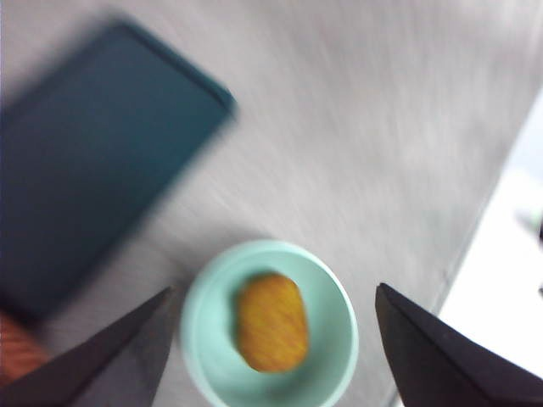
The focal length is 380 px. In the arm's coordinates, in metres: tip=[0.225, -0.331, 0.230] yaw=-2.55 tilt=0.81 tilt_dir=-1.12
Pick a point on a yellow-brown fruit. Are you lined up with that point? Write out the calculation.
Yellow-brown fruit: at (271, 322)
Going straight down, the gripper lands at: (245, 347)
Gap right in the image ≈ 0.019 m
Gap up in the image ≈ 0.016 m
Image right, in the arm's axes = (cos(yaw), sin(yaw)) = (cos(-2.55), sin(-2.55)) = (-0.830, -0.558)
Image up, in the arm's axes = (-sin(yaw), cos(yaw)) = (0.558, -0.830)
Move = gap right · image right + gap up · image up = 0.019 · (-0.830, -0.558) + 0.016 · (0.558, -0.830) = (-0.007, -0.024) m
Target = tip + move = (0.225, -0.331) + (-0.007, -0.024) = (0.218, -0.355) m
Distance to move = √((-0.007)² + (-0.024)²) = 0.025 m
Lined up (within 0.02 m)? 0.025 ≥ 0.02, so no
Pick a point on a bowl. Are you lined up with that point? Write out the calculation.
Bowl: at (203, 331)
Going straight down, the gripper lands at: (245, 347)
Gap right in the image ≈ -0.031 m
Gap up in the image ≈ 0.013 m
Image right, in the arm's axes = (cos(yaw), sin(yaw)) = (cos(-2.55), sin(-2.55)) = (-0.830, -0.558)
Image up, in the arm's axes = (-sin(yaw), cos(yaw)) = (0.558, -0.830)
Move = gap right · image right + gap up · image up = -0.031 · (-0.830, -0.558) + 0.013 · (0.558, -0.830) = (0.033, 0.007) m
Target = tip + move = (0.225, -0.331) + (0.033, 0.007) = (0.258, -0.324) m
Distance to move = √(0.033² + 0.007²) = 0.034 m
Lined up (within 0.02 m)? 0.034 ≥ 0.02, so no
